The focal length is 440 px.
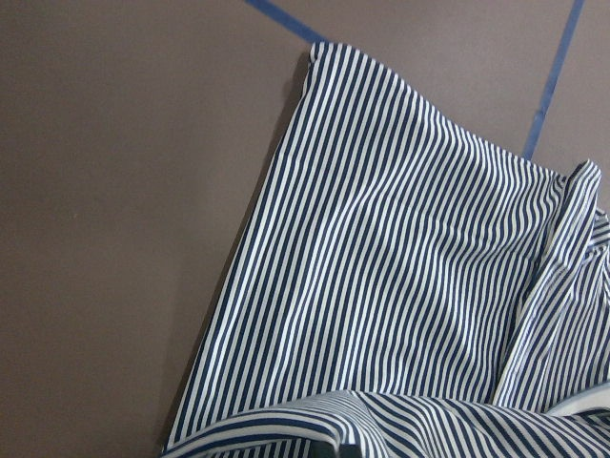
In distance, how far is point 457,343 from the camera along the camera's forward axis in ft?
1.055

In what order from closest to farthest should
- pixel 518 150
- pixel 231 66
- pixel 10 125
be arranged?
1. pixel 10 125
2. pixel 231 66
3. pixel 518 150

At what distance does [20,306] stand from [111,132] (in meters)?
0.114

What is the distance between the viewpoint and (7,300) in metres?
0.250

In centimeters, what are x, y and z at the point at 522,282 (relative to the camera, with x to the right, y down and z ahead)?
(17.4, 4.1, 35.5)

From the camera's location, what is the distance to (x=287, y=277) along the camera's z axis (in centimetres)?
29.0

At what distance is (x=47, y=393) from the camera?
0.252 metres

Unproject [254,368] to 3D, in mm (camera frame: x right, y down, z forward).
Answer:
(-32, 86, 278)

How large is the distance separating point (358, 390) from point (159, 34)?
0.265 m

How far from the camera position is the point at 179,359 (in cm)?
27.4

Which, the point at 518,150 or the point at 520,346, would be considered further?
the point at 518,150

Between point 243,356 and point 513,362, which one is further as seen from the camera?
point 513,362

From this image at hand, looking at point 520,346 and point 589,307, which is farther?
point 589,307

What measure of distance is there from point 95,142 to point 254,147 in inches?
3.83

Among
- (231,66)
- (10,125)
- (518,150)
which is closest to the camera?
(10,125)

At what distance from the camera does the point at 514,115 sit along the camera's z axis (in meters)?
0.370

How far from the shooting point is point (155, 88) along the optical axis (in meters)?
0.281

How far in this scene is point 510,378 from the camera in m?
0.323

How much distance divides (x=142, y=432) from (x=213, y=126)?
0.638 feet

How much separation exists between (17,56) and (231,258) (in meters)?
0.171

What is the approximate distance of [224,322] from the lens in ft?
0.919

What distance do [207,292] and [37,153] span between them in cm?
12.8

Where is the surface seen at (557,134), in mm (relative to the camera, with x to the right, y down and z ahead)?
(217, -84, 381)
